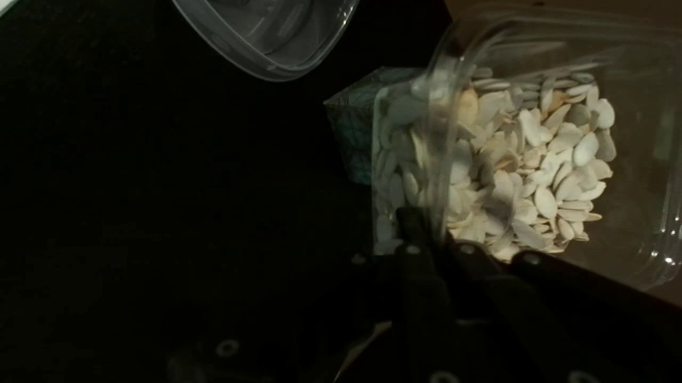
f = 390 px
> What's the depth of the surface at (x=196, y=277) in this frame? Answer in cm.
38.2 cm
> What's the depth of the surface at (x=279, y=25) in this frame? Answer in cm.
35.4 cm
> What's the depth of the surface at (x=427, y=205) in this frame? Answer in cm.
15.5 cm
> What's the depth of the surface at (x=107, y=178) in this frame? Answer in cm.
31.0 cm
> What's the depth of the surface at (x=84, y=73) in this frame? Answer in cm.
28.6 cm
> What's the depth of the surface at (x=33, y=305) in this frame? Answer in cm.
29.4 cm
